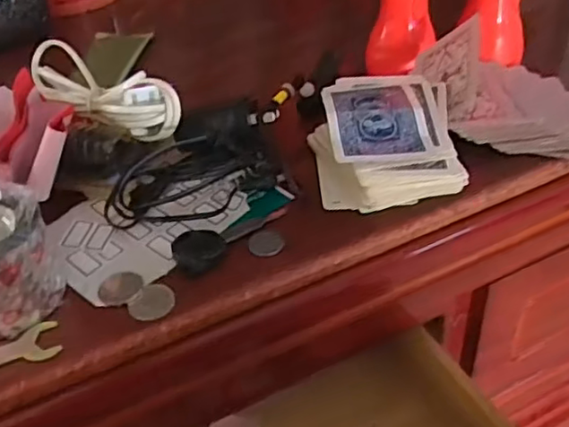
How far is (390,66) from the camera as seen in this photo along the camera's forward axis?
1.629ft

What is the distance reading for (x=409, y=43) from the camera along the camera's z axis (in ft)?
1.57

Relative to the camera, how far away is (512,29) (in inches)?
18.94

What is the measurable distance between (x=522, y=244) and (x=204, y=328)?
0.27 metres

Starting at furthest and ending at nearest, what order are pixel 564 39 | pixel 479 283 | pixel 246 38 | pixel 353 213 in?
pixel 564 39, pixel 246 38, pixel 479 283, pixel 353 213

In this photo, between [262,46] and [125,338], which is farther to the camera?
[262,46]

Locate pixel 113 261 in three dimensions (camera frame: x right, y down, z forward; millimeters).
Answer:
(-97, 27, 354)

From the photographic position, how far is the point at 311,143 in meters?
0.43

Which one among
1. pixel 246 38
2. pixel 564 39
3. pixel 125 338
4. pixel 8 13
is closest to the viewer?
pixel 125 338

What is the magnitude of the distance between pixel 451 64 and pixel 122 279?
0.26 metres

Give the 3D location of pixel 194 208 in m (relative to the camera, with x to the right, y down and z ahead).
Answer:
(-0.055, -0.003, 0.386)

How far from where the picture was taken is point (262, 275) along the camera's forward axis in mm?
342

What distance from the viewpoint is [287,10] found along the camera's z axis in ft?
3.65

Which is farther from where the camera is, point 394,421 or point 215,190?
point 394,421

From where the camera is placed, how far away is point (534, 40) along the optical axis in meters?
1.44

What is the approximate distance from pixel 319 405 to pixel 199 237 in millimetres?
239

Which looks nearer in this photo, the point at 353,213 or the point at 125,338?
the point at 125,338

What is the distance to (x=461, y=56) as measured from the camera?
42.9 cm

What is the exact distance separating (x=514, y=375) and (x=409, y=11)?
48.2 cm

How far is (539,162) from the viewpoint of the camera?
40.9 centimetres

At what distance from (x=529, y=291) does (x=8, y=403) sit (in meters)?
0.57

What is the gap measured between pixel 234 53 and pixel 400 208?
849mm

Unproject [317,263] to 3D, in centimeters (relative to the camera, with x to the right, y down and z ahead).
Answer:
(1.8, 2.7, 34.9)
